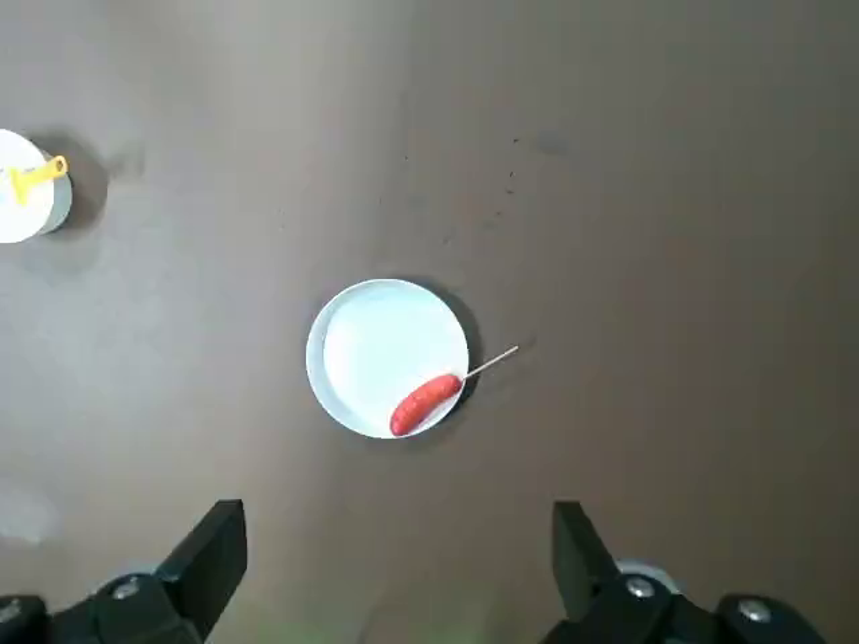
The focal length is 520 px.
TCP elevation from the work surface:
17.4 inches
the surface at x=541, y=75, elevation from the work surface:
0.0 inches
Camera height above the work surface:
23.2 inches
